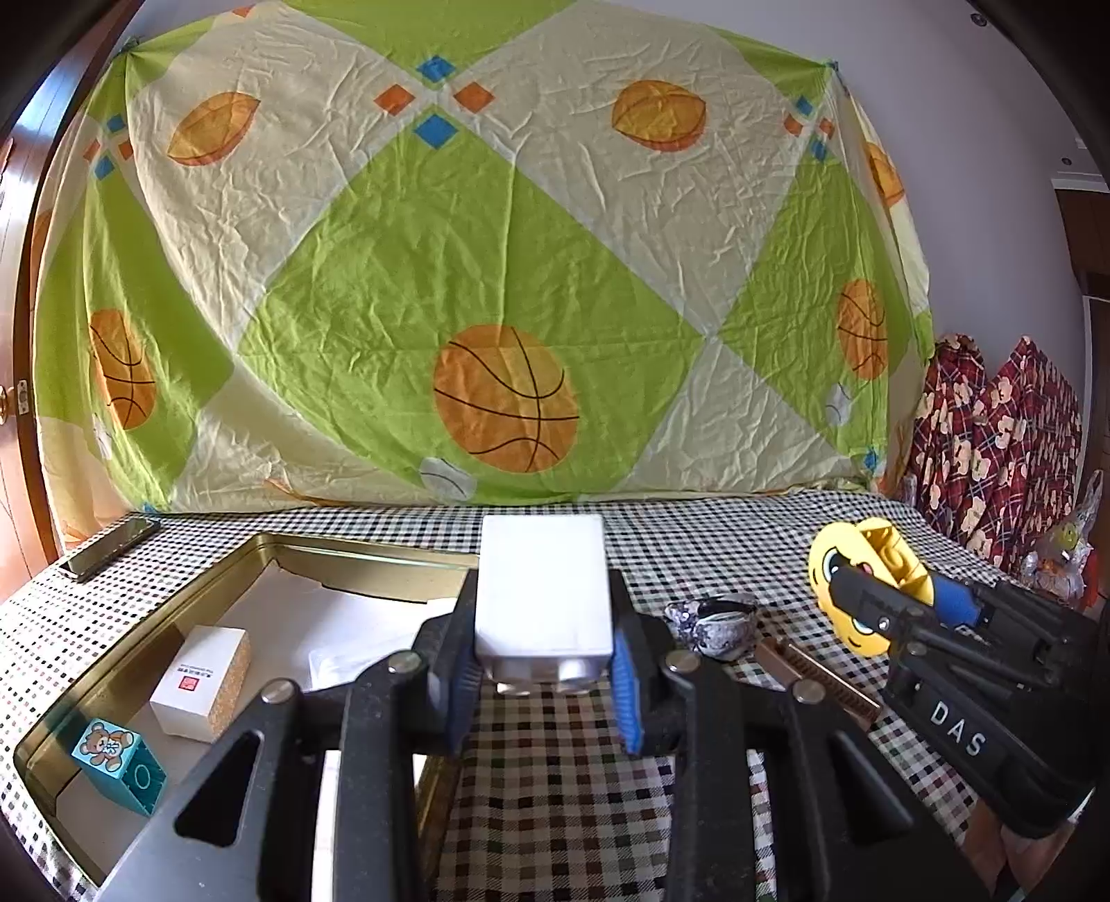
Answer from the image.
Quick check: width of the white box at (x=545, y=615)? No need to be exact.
Something like 3 cm.
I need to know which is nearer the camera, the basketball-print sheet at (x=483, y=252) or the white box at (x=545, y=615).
The white box is closer to the camera.
